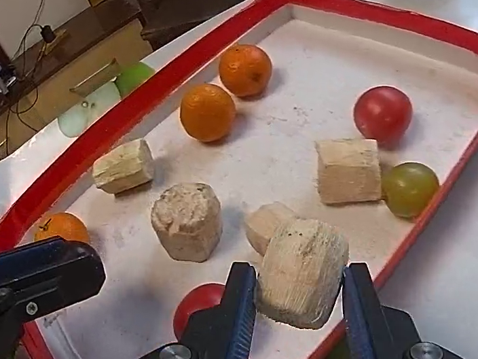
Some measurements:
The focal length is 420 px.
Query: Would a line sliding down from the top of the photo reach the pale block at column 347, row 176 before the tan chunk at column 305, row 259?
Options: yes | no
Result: yes
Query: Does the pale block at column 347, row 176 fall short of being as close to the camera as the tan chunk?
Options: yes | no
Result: yes
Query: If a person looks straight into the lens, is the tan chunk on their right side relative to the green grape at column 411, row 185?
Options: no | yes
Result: yes
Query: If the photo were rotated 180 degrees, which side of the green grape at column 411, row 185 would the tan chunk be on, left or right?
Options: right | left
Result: right
